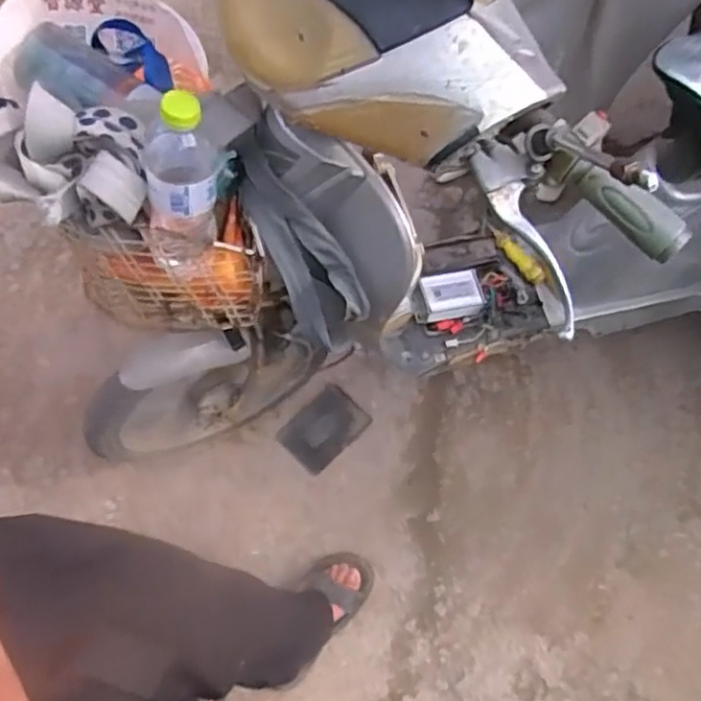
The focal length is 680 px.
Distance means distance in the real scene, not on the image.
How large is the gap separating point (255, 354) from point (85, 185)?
44.6cm

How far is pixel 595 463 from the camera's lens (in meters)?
1.37

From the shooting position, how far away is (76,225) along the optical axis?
2.286 ft

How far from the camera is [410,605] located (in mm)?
1323

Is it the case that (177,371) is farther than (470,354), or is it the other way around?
(470,354)

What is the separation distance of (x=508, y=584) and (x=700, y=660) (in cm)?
41.8

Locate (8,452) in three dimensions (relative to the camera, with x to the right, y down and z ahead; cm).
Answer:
(-71.5, 21.4, 144.0)

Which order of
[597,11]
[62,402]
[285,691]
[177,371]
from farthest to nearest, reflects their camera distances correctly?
1. [62,402]
2. [285,691]
3. [597,11]
4. [177,371]

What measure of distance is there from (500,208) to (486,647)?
1.07 meters

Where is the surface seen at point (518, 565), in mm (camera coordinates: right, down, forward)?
(339, 434, 1333)

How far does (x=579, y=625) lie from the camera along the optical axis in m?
1.32

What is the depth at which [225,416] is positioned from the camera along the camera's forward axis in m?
1.24

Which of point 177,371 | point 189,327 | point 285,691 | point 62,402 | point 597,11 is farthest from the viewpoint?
point 62,402

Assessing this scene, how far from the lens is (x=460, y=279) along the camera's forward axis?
1.16m

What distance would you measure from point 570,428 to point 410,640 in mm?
551

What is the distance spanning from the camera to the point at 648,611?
1.33 meters

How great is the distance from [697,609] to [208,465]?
105.0 centimetres

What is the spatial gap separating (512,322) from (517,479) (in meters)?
0.41

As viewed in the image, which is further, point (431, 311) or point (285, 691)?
point (285, 691)

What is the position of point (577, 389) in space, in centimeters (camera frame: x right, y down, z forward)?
(50.2, 8.7, 147.0)

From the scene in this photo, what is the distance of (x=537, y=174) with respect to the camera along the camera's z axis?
1.664 ft

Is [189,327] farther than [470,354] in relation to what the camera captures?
No

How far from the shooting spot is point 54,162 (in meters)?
0.64
